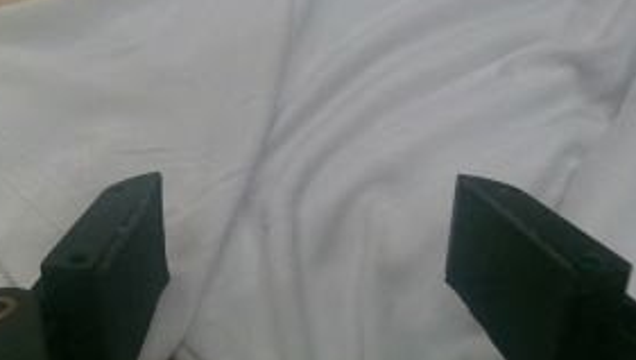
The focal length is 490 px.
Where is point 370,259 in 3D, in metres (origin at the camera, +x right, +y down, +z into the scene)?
(0.013, 0.020, 0.125)

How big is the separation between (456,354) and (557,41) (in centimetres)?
11.8

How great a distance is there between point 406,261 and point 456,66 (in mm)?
71

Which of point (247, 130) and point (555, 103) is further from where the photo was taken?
point (555, 103)

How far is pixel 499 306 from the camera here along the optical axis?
79mm

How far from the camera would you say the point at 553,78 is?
0.17 metres

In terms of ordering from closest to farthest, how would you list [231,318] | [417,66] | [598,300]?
[598,300]
[231,318]
[417,66]

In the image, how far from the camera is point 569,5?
0.19m

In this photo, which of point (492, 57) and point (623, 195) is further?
point (492, 57)

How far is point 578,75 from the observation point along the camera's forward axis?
0.17 metres

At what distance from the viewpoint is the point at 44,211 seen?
11.4 cm

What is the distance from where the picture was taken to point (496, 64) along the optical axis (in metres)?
0.17

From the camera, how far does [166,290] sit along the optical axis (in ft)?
0.35

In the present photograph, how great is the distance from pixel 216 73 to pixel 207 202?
4.3cm

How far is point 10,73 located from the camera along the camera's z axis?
0.13 metres

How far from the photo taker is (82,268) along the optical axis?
0.07 metres

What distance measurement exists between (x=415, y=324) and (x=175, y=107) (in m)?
0.09

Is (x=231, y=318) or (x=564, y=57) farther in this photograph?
(x=564, y=57)

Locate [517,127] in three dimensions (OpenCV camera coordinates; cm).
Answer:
(5.9, -1.6, 15.5)

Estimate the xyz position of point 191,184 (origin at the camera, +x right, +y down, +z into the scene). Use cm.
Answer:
(-3.3, 0.1, 12.5)

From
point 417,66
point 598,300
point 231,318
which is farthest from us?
point 417,66

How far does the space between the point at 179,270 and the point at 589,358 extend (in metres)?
0.08
